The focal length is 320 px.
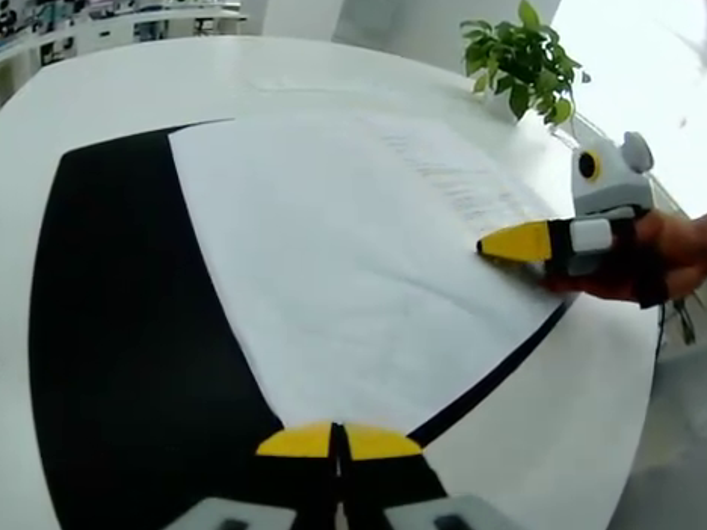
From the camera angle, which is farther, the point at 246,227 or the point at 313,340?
the point at 246,227

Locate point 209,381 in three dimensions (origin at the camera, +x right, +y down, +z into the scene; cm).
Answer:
(-6.1, 4.9, 11.9)

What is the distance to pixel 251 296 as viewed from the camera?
0.499 ft

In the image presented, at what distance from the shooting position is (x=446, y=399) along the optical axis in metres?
0.140

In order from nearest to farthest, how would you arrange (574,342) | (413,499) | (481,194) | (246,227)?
(413,499) → (246,227) → (574,342) → (481,194)

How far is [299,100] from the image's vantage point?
1.224 ft

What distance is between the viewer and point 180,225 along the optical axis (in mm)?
173

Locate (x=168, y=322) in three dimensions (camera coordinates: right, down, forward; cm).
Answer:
(-8.7, 2.7, 13.1)

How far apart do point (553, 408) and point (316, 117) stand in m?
0.345

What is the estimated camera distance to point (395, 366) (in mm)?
145

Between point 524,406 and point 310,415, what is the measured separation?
0.410 ft

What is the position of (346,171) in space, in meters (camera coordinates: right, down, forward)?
(-0.005, -0.077, 0.253)

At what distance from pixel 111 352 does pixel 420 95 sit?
66.9 centimetres

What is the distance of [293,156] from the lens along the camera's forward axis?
0.253 m

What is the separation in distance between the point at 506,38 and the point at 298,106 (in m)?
0.730

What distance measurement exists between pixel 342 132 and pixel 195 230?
194mm

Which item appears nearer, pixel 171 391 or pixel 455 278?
pixel 171 391

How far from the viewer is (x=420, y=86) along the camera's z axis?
68.4 centimetres

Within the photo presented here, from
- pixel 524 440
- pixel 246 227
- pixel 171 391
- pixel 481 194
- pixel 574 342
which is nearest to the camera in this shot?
pixel 171 391

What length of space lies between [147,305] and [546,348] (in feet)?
0.814

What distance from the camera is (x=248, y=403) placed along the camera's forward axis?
0.387 ft

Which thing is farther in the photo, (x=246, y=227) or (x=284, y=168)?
(x=284, y=168)

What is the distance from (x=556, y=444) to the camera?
0.457 feet
